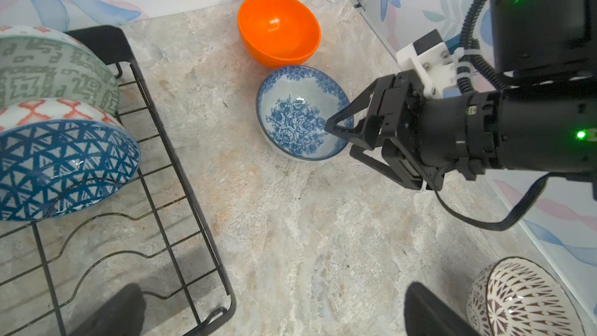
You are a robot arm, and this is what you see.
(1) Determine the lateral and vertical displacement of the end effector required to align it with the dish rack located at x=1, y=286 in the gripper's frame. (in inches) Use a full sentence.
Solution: The in-plane displacement from the gripper axis to the dish rack located at x=1, y=286 amounts to 9 inches to the left and 4 inches down.
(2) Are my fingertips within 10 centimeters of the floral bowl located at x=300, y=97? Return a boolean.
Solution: false
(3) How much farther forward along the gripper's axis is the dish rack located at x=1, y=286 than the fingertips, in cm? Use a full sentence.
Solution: Projected onto the approach axis, the distance from the fingertips to the dish rack located at x=1, y=286 comes to 9 centimeters.
